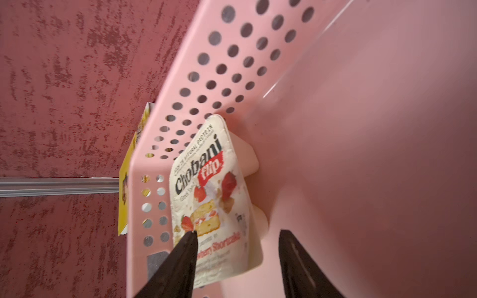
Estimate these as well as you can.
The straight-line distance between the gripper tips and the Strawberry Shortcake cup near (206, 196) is 0.047 m.
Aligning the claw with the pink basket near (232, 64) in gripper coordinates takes 0.003 m left and 0.083 m up.
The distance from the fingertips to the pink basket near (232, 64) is 0.111 m.
